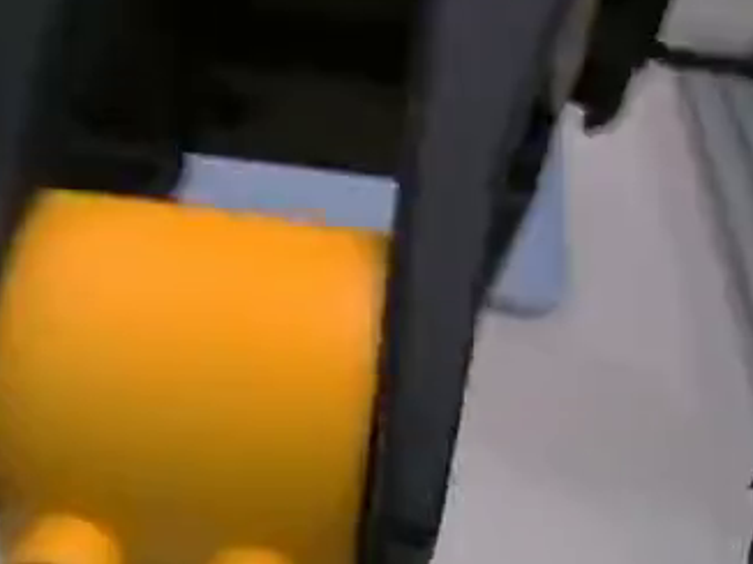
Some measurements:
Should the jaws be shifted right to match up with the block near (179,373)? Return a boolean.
false
